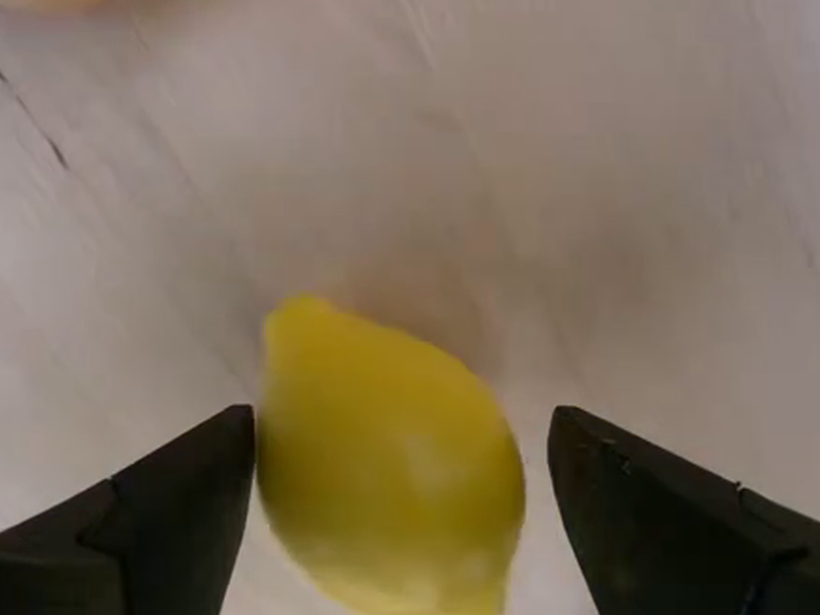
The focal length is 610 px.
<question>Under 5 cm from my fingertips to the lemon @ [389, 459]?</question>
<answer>Yes</answer>
